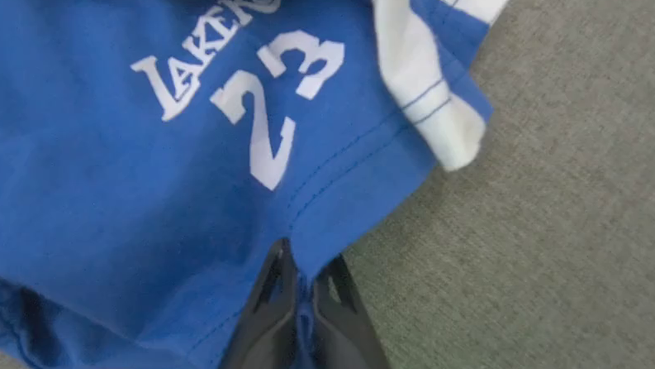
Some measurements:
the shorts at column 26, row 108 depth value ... 0.118 metres
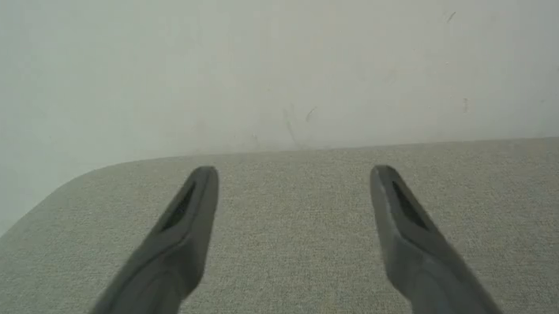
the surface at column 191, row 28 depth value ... 0.544 metres
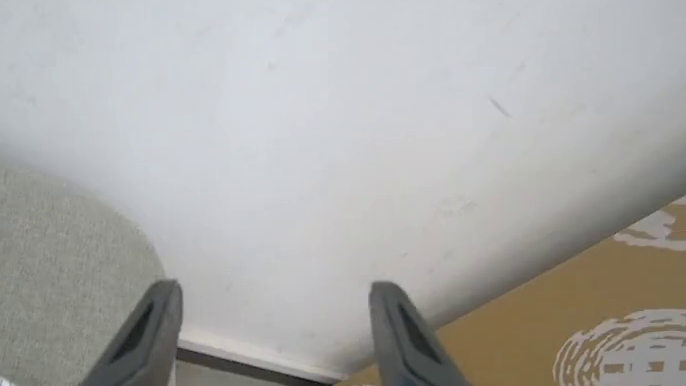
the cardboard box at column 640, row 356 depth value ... 0.497 metres
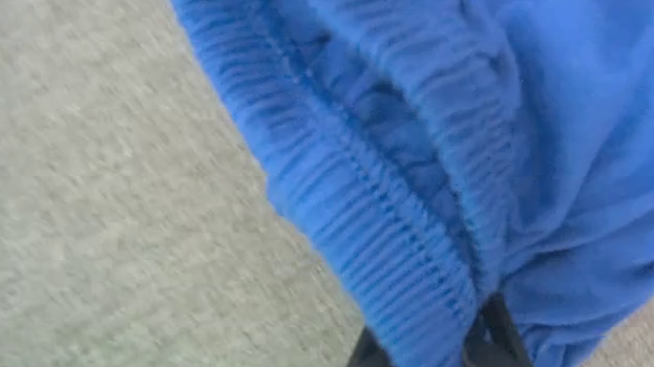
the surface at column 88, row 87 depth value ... 0.154 metres
